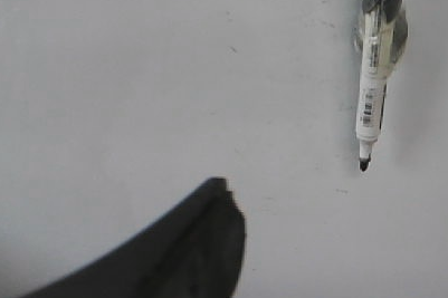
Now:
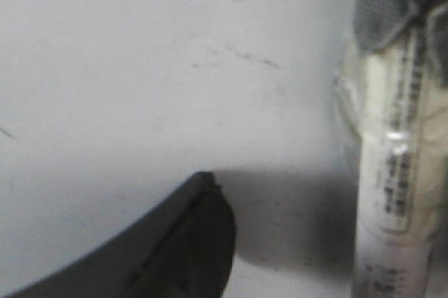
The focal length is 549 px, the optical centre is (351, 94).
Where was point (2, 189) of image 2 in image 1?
[229, 73]
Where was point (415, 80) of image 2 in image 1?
[378, 20]
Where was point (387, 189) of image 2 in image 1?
[370, 57]
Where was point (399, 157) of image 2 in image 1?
[374, 45]
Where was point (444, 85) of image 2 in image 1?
[387, 22]
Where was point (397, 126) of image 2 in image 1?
[373, 35]
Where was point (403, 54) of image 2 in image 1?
[375, 12]
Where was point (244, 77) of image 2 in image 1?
[322, 30]
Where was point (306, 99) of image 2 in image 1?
[344, 39]
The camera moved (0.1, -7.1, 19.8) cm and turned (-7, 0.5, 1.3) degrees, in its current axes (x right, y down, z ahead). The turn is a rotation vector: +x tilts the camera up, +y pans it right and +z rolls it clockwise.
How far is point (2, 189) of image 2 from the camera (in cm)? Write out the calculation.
Match in image 1: (229, 73)
Lens distortion: too large to triangulate
Estimated depth ≈ 12.3 cm
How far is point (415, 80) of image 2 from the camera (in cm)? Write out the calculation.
Match in image 1: (378, 20)
Lens distortion: small
Without the rotation = (378, 20) rotated by (7, -0.5, -1.3) degrees = (371, -50)
Shift in y = -50 - 80 = -130 px
Pixels from centre = -50 - 94 = -144 px
Depth = (focal length · move down - pixels from centre · move ahead) / shift = (549 · (-7.1) - (-144) · 19.8) / (-130) = (-3897.9 - (-2851.2)) / (-130) = -1046.7 / (-130) = 8.1 cm
